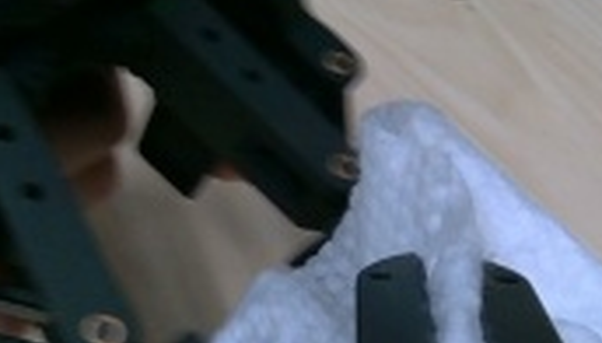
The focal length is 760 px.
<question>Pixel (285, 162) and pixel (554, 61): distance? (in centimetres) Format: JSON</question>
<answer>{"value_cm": 16.4}</answer>
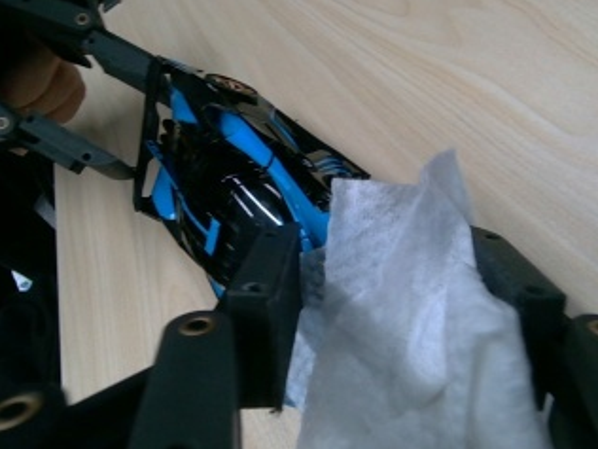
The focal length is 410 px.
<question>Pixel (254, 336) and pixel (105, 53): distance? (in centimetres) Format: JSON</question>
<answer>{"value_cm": 15.9}</answer>
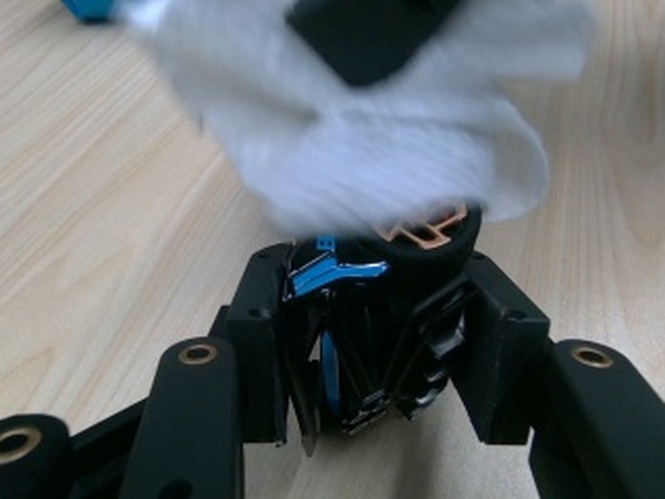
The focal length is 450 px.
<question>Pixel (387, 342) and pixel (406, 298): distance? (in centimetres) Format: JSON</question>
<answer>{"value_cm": 0.9}</answer>
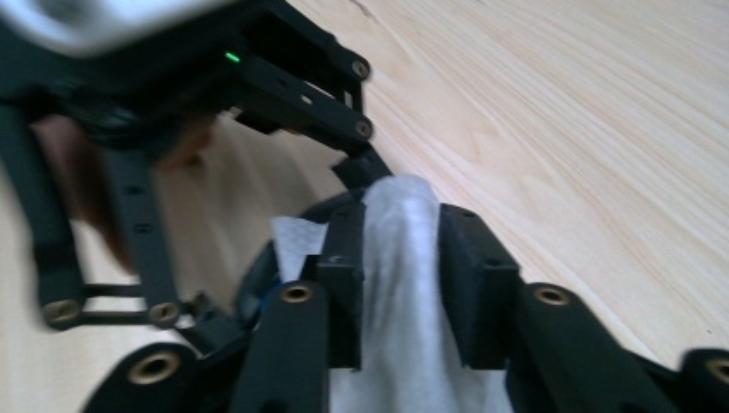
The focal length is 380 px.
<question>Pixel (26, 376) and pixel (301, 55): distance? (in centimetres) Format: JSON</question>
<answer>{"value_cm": 15.1}</answer>
